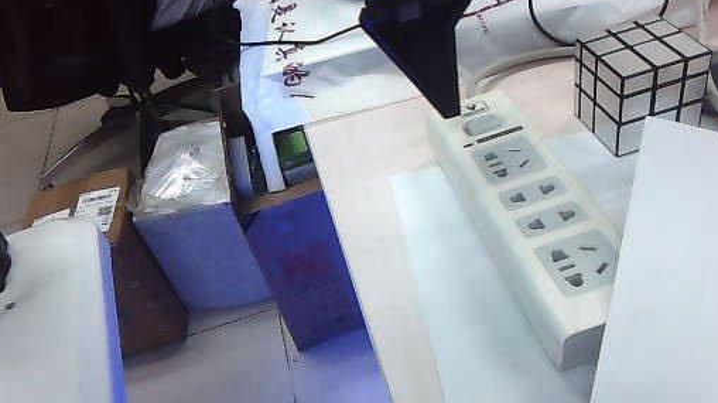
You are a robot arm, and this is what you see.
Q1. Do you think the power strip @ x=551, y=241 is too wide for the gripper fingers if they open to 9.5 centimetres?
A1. no

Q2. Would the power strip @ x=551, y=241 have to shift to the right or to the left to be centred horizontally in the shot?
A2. left

